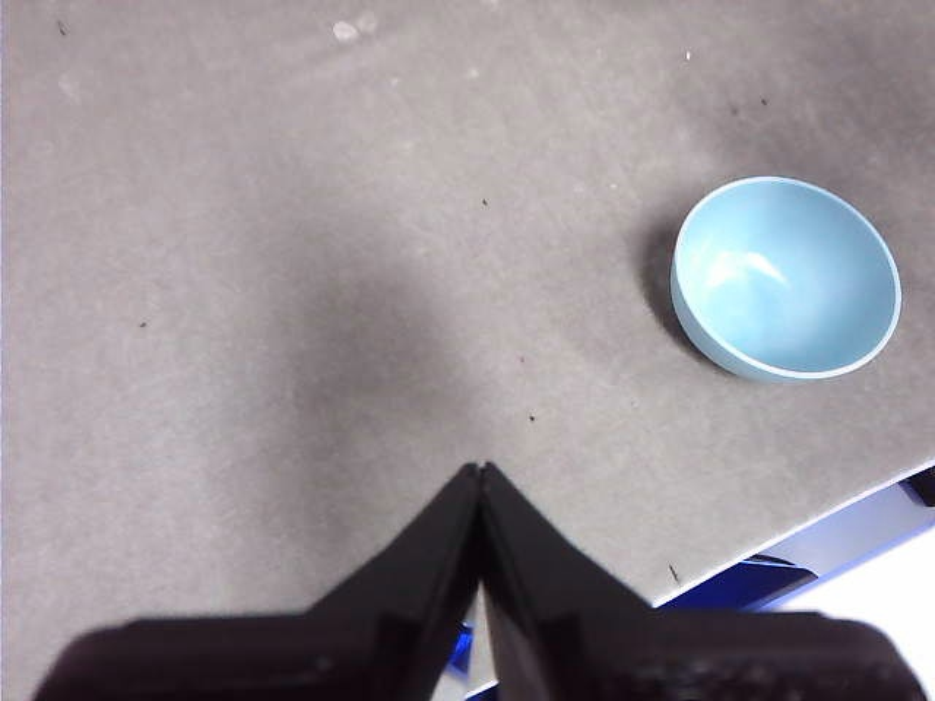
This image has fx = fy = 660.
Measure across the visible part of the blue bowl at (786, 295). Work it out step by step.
Physical span ~ 12.2 cm
Edges: (671, 278), (897, 278)
Span in the image = 897 - 671 = 226 px
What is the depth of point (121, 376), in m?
0.378
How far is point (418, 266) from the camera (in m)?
0.409
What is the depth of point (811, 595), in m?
0.347
